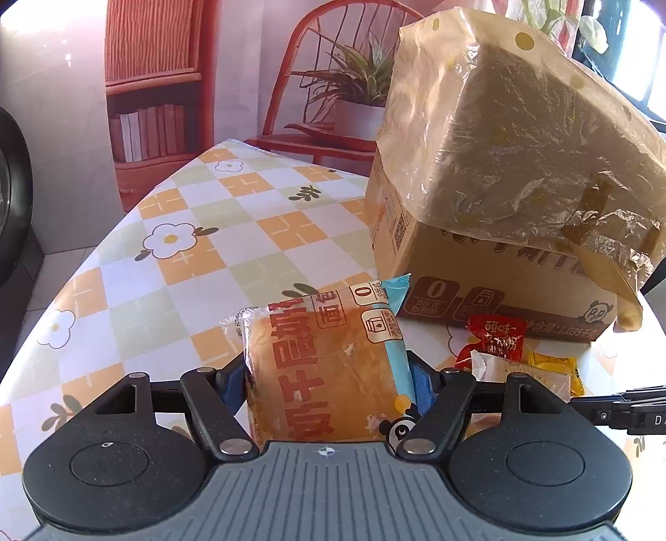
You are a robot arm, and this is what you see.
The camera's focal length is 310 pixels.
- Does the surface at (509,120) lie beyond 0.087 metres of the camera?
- Yep
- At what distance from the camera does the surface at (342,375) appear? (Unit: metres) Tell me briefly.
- Somewhere near 0.121 metres.
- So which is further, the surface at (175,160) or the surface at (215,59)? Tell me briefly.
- Looks like the surface at (175,160).
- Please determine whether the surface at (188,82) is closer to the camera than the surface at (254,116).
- Yep
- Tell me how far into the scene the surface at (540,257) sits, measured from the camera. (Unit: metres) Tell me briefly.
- Around 0.196 metres.
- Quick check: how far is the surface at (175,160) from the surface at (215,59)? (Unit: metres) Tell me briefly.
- About 0.213 metres, straight-line.
